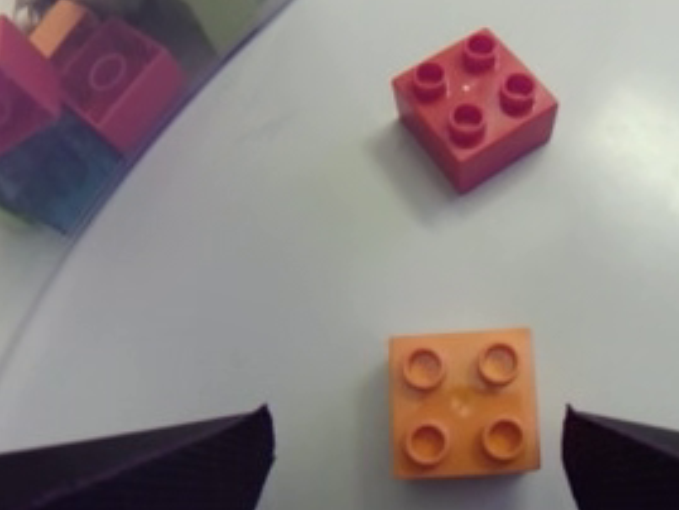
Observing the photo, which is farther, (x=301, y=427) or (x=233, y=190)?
(x=233, y=190)

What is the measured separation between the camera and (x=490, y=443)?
11.2 cm

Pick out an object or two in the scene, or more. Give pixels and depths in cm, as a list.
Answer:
- red brick [478,107]: 13.3 cm
- orange brick [463,400]: 11.6 cm

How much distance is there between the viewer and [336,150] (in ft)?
0.533

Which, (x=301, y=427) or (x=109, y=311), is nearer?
(x=301, y=427)

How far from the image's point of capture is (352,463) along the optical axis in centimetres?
13.5

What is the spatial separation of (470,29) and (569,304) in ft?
0.300

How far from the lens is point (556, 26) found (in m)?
0.161

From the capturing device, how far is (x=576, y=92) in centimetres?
15.2

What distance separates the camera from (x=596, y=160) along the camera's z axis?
145mm

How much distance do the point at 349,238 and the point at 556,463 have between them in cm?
7.9

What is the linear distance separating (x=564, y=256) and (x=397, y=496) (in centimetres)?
7.4

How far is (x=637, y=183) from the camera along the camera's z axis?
140 millimetres

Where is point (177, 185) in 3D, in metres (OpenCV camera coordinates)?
(-0.050, -0.021, 0.171)

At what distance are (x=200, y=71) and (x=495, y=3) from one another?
9.7cm

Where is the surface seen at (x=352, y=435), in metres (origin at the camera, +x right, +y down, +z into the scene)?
(0.002, 0.045, 0.137)

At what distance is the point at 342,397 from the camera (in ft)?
0.461
